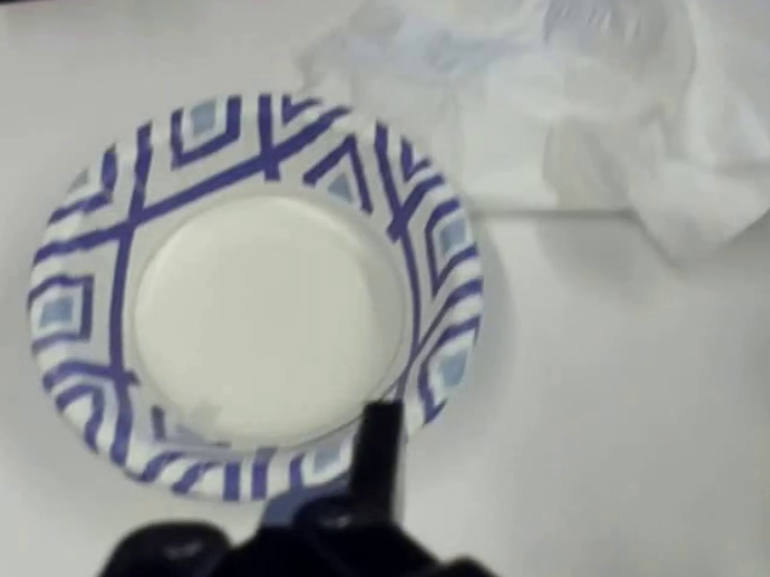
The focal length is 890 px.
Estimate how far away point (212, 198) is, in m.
0.337
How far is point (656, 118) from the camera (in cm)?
34.0
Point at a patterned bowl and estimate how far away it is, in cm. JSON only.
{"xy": [264, 314], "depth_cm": 33.1}
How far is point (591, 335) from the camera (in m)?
0.344
